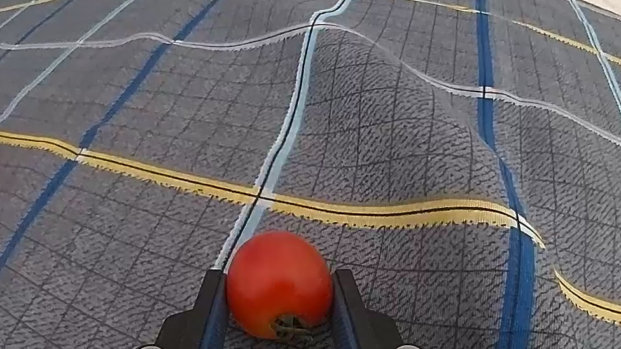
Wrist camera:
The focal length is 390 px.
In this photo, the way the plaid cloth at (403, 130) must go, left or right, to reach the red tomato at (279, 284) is left.
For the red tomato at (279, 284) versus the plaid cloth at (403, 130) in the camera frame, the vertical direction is down.
